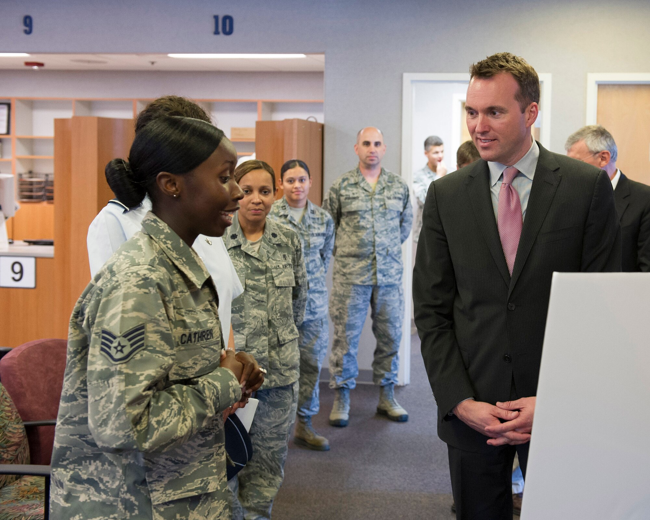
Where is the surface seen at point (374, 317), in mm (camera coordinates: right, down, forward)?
(356, 410, 4316)

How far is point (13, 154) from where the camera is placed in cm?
843

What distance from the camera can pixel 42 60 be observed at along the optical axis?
7891mm

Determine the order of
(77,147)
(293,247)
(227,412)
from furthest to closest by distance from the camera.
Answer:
1. (77,147)
2. (293,247)
3. (227,412)

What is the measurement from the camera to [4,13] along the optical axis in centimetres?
500

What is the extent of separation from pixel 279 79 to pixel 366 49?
380 cm

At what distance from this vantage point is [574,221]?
4.69 feet

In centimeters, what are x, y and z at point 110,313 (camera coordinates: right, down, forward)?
(-34, 9, 96)

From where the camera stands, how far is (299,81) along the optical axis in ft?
27.2

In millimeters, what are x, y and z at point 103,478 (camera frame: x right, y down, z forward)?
(-386, 380, 1046)

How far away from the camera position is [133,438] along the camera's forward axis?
0.95 m

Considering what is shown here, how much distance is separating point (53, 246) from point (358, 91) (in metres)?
2.64

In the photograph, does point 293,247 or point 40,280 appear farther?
point 40,280

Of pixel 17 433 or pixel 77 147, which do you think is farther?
pixel 77 147

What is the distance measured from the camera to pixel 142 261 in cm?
103

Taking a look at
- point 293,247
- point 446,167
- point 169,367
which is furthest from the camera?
point 446,167

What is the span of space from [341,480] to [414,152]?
536 centimetres

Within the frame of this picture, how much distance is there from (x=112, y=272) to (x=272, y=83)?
7751 millimetres

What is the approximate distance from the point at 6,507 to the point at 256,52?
3.84 meters

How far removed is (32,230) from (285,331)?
23.3ft

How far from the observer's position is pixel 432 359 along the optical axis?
5.08ft

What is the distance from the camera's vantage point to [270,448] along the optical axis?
2.40 m

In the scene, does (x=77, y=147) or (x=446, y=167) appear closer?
(x=77, y=147)
